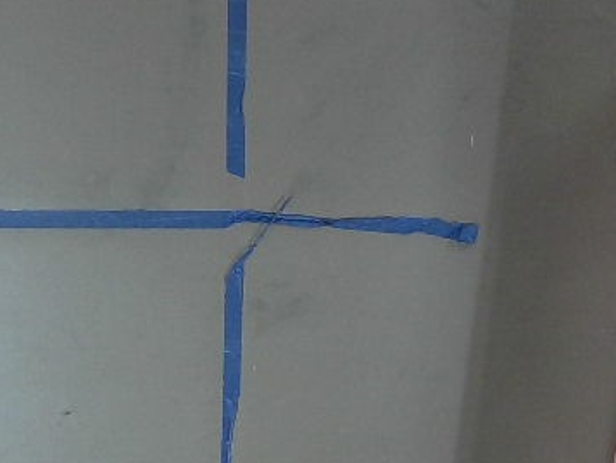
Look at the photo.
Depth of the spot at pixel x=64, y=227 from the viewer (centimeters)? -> 41.6 centimetres
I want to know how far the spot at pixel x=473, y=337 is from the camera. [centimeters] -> 46.4 centimetres
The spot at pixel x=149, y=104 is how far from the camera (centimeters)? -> 41.8 centimetres
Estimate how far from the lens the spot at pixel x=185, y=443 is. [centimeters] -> 44.1 centimetres
